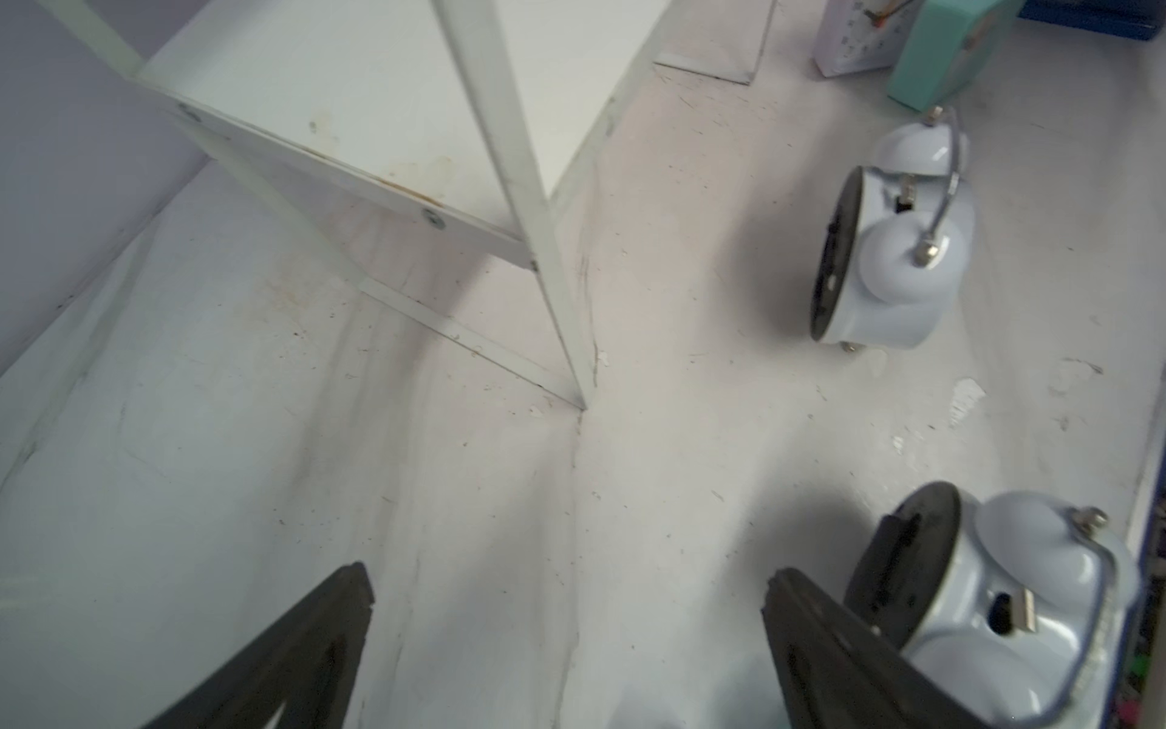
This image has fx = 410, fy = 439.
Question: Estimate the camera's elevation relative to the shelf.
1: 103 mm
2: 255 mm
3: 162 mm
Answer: 2

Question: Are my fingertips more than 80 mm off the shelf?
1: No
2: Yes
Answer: 2

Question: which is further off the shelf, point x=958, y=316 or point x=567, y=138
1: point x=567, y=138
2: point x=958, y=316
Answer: 1

